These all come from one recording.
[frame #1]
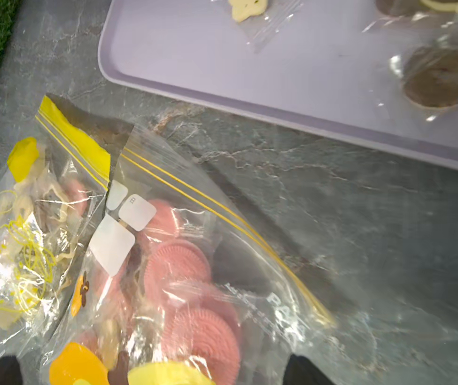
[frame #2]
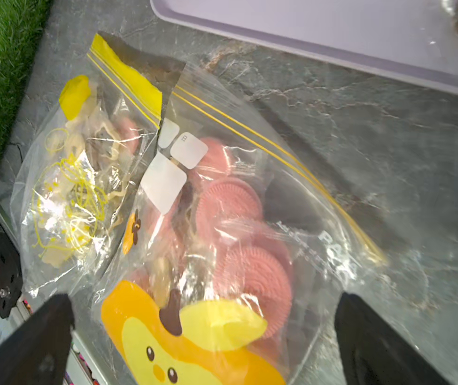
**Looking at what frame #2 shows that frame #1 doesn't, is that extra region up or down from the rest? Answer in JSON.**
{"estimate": "down"}

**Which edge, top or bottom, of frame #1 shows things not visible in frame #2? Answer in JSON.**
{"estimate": "top"}

